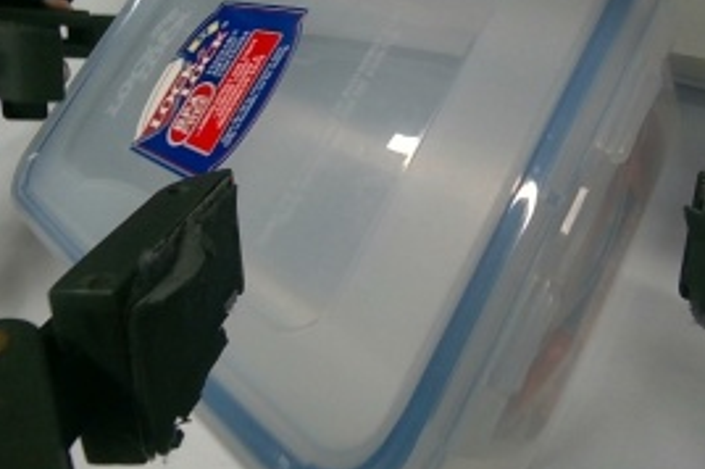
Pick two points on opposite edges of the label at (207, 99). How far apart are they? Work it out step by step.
True span ~ 4.9 cm
Edges: (169, 167), (260, 7)
Apparent span = sqrt((260 - 169)**2 + (167 - 7)**2) = 184 px
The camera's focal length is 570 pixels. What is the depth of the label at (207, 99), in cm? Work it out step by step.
Distance = focal length * true span / apparent span = 570 * 4.9 / 184 = 15.2 cm
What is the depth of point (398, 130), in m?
0.110
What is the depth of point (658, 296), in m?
0.137
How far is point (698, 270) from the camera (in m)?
0.089
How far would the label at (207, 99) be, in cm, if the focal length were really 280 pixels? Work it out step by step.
Distance = focal length * true span / apparent span = 280 * 4.9 / 184 = 7.5 cm
